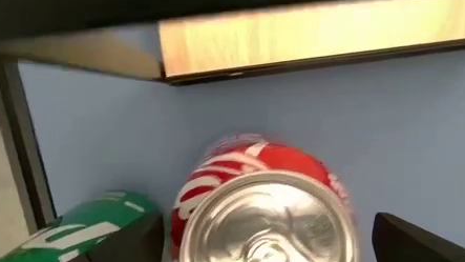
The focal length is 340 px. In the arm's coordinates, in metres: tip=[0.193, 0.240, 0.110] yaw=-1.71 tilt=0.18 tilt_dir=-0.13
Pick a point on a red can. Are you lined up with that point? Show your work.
Red can: at (261, 246)
Where the gripper would land: (273, 228)
Error right in the picture ≈ -0.005 m
Error up in the picture ≈ -0.001 m
Picture right, in the arm's axes = (cos(yaw), sin(yaw)) = (cos(-1.71), sin(-1.71)) = (-0.139, -0.990)
Picture up, in the arm's axes = (-sin(yaw), cos(yaw)) = (0.990, -0.139)
Move = error right × picture right + error up × picture up = -0.005 × (-0.139, -0.990) + (-0.001) × (0.990, -0.139) = (0.000, 0.005) m
Target = tip + move = (0.193, 0.240) + (0.000, 0.005) = (0.193, 0.245) m
Distance to move = √(0.000² + 0.005²) = 0.005 m
Lined up (within 0.02 m)? 0.005 < 0.02, so yes
